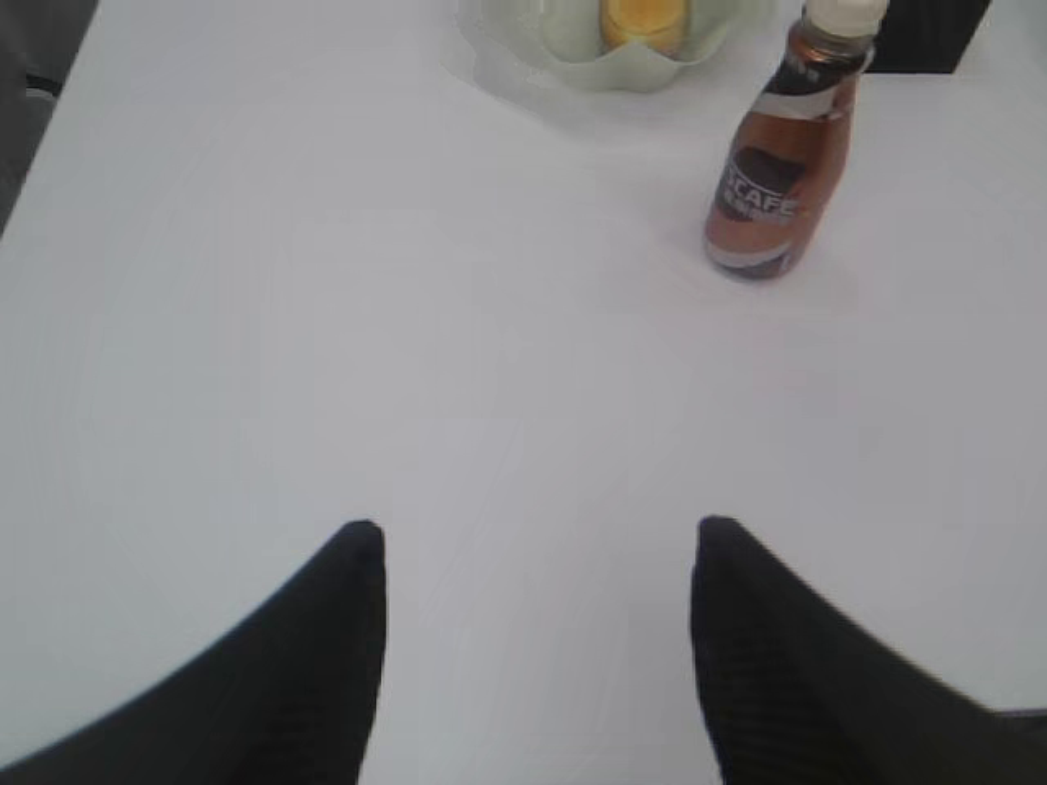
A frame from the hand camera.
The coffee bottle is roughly 2 inches across.
